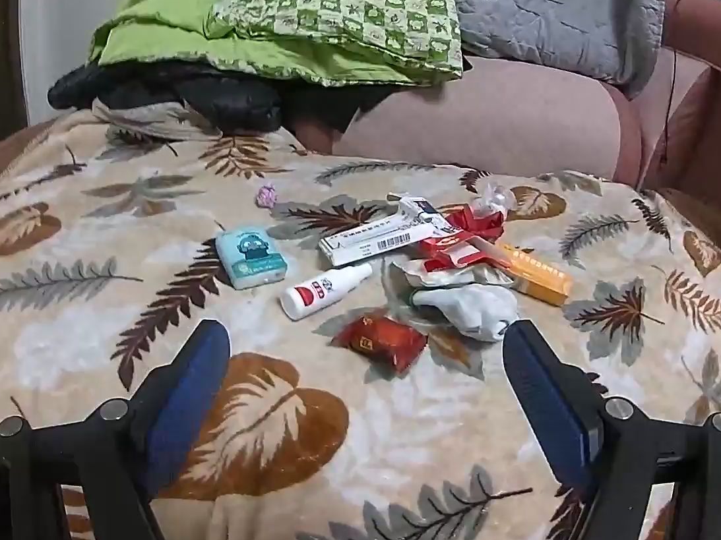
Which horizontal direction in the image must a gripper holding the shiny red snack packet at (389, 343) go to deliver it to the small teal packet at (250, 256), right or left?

left

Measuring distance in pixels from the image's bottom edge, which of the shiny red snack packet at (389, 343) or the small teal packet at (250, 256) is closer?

the shiny red snack packet

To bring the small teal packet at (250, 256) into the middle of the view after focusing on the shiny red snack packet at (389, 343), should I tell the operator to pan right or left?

left

